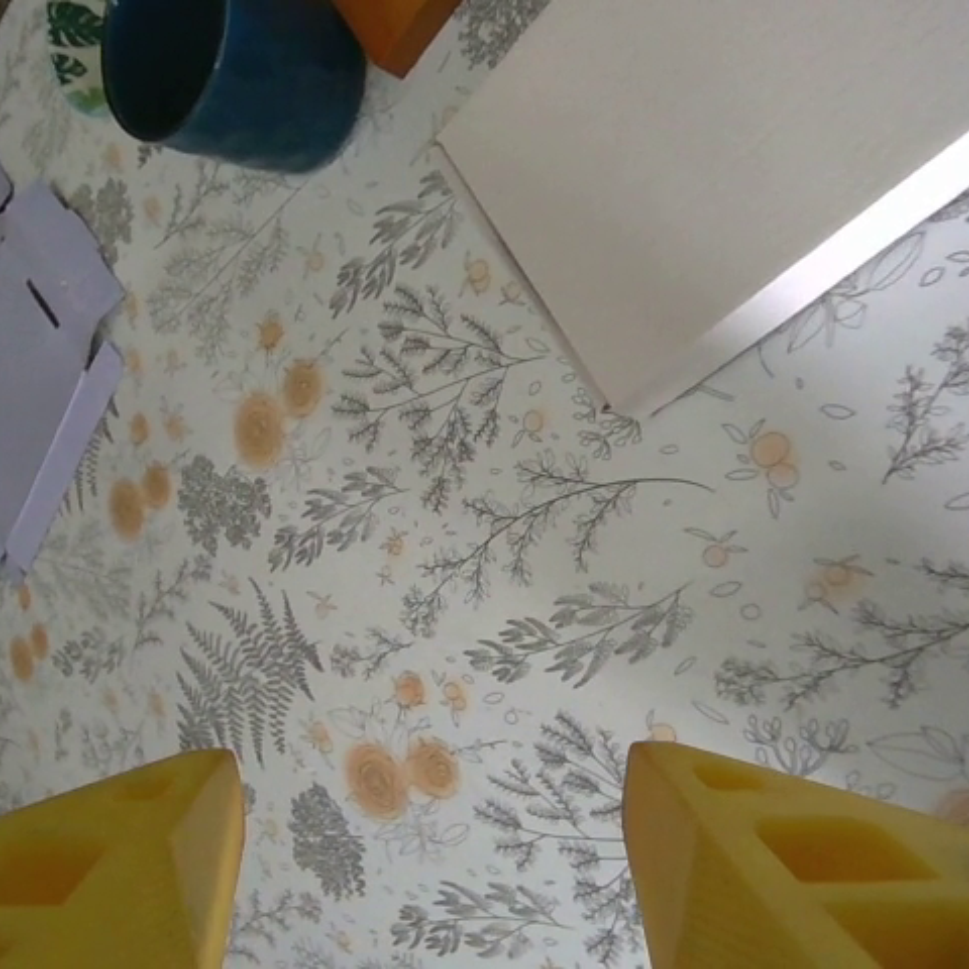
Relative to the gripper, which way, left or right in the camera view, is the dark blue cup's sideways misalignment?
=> left
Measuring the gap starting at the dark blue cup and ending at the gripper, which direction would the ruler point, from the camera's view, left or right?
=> right
